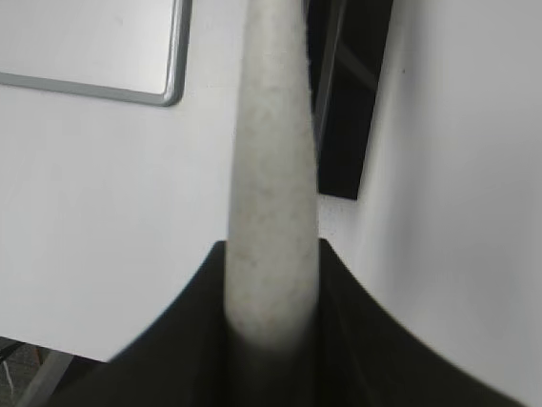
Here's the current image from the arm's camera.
Please compute the straight-line distance between the spot at pixel 59,162 and the spot at pixel 451,202. (Unit: inches) -> Approx. 11 in.
Distance of the spot at pixel 59,162 from the lens in inches? -> Approx. 14 in.
The spot at pixel 148,56 from the spot at pixel 458,332, distance in inches? -> Approx. 12 in.
Give me the range from the camera to the spot at pixel 413,293. (Unit: inches) -> Approx. 13 in.
Is the spot at pixel 458,332 in excess of 6 in from the lens? Write 1 for yes and 0 for no. -> 1
